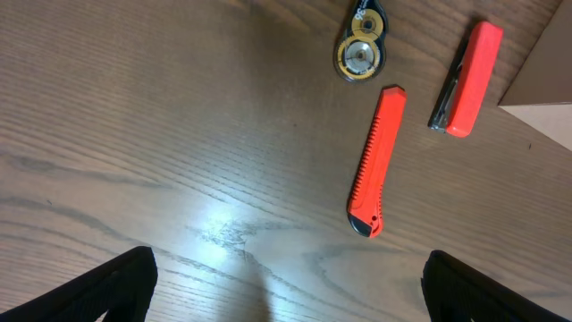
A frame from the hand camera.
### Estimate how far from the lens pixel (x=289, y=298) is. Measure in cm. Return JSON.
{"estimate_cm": 31.0}

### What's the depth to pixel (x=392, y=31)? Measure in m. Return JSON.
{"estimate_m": 0.274}

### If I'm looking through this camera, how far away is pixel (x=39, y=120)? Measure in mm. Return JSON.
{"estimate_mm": 267}

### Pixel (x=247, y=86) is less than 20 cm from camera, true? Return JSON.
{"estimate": false}

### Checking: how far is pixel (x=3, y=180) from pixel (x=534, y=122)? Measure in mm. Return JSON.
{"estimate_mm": 520}

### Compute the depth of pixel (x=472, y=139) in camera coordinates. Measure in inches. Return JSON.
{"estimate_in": 11.6}

